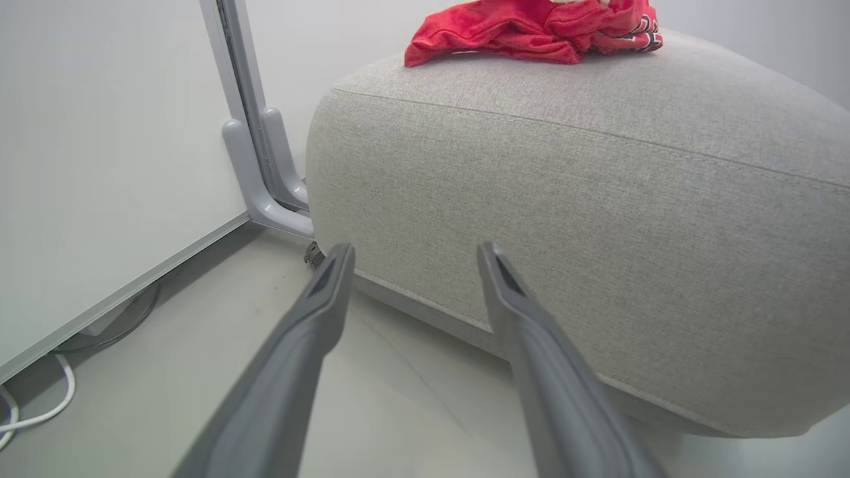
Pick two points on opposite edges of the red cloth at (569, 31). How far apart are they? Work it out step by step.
Actual span ≈ 24.1 cm
Edges: (416, 34), (657, 30)
Apparent span = √((657 − 416)² + (34 − 30)²) = 241 px
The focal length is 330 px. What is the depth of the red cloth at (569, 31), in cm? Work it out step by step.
Depth = focal length × actual span / apparent span = 330 × 24.1 / 241 = 33.0 cm
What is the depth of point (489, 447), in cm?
37.0
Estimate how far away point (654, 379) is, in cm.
27.5
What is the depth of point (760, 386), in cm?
23.3
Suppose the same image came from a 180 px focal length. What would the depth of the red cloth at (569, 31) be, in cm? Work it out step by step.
Depth = focal length × actual span / apparent span = 180 × 24.1 / 241 = 18.0 cm
